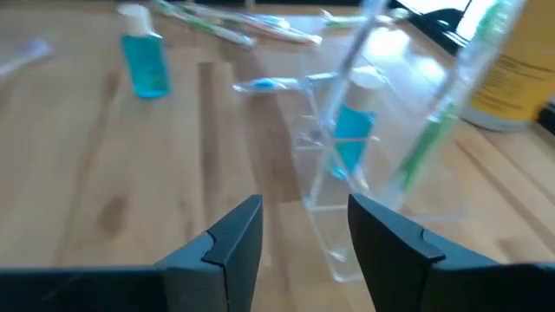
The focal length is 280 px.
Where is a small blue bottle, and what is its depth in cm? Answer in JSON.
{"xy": [141, 40], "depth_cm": 25.1}
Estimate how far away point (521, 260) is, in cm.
20.8
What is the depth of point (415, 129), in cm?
30.9
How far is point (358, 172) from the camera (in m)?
0.254
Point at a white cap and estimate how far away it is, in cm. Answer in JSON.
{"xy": [135, 13], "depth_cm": 23.8}
